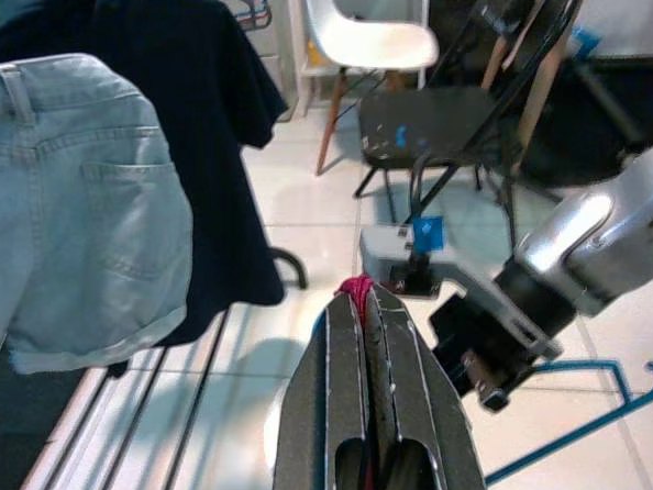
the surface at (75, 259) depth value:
44.1 centimeters
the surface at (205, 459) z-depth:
91.3 centimeters
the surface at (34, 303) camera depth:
42.7 centimeters
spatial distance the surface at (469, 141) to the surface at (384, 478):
101.1 centimeters
